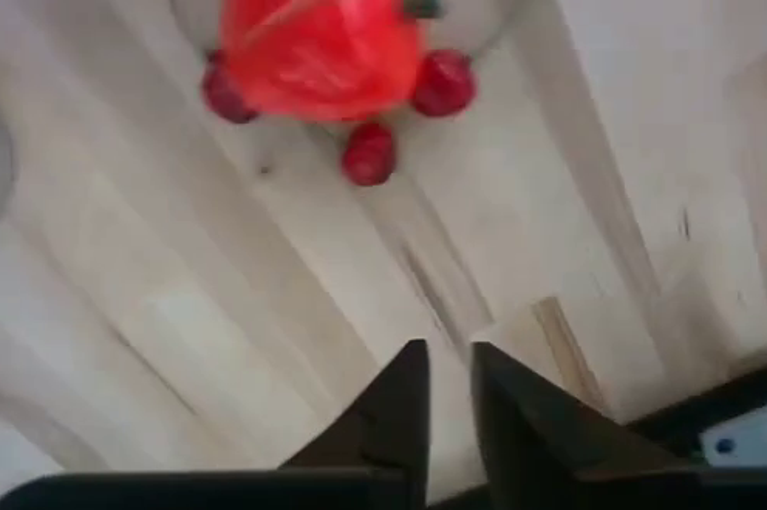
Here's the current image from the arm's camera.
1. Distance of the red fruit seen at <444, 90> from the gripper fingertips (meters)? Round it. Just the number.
0.10
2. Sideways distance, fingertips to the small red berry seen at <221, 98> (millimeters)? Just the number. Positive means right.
-75
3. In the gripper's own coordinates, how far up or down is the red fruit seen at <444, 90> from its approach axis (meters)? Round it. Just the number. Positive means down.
-0.05
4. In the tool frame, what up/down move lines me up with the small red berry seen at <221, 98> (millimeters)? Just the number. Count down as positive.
-52
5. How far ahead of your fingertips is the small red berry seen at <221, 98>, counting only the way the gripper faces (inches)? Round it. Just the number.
3
